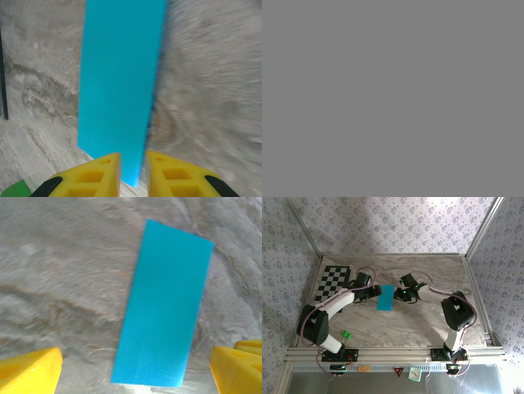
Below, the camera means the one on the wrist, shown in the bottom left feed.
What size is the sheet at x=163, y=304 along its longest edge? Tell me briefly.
Roughly 20.1 centimeters.
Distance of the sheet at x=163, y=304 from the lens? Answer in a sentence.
The camera is 20.4 centimeters from the sheet at x=163, y=304.
